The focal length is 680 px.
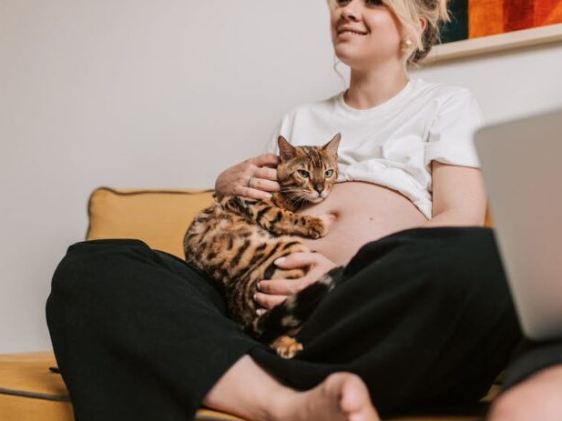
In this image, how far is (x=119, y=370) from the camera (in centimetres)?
104

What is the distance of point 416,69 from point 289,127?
0.43 m

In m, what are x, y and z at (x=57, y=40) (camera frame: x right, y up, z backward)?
(-0.86, 0.66, -2.65)

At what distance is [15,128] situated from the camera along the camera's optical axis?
8.93ft

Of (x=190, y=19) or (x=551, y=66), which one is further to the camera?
(x=190, y=19)

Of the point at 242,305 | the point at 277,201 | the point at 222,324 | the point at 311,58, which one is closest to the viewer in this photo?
the point at 222,324

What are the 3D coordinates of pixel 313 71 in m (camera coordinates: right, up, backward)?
(0.10, 0.43, -2.10)

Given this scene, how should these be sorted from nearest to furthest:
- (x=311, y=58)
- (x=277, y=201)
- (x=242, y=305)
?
(x=242, y=305), (x=277, y=201), (x=311, y=58)

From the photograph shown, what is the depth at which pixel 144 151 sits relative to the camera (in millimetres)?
2441

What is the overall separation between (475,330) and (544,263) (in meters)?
0.25

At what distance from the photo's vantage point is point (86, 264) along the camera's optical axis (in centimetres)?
113

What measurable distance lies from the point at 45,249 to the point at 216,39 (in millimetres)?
1039

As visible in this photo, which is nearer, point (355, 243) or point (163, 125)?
point (355, 243)

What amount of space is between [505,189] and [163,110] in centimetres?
190

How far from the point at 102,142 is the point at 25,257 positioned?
0.55 meters

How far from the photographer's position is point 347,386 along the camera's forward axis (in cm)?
80

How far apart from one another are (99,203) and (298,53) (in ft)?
2.52

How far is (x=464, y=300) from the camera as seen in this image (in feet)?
2.80

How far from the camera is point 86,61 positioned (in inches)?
102

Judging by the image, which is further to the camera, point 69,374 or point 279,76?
point 279,76

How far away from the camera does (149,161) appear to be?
2431mm

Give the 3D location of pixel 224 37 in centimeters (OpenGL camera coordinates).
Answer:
(-19, 58, -228)

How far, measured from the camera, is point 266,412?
94cm
